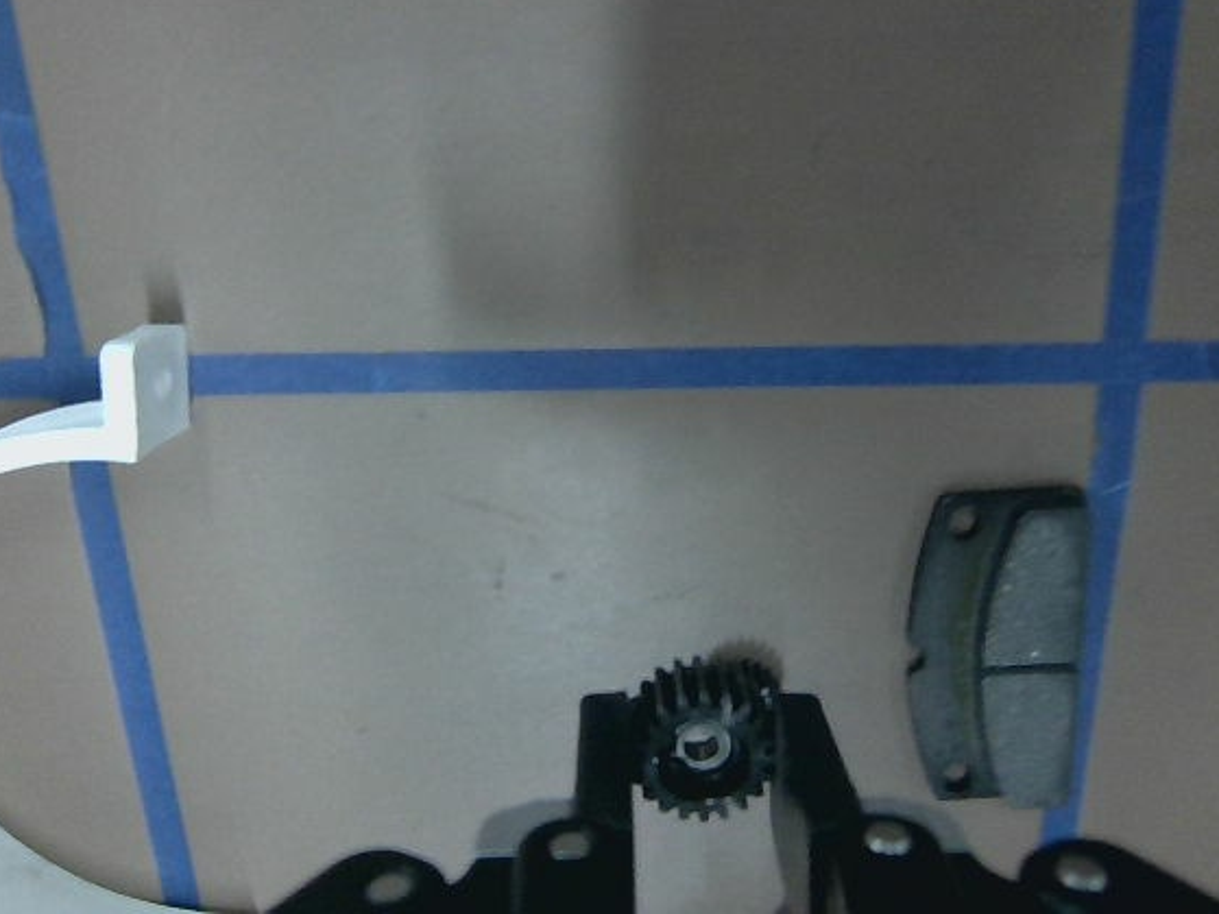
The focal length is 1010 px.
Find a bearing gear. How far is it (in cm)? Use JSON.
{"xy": [705, 712], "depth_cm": 15.1}
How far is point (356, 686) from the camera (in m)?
0.261
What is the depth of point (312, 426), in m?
0.238
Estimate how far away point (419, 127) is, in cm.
21.6
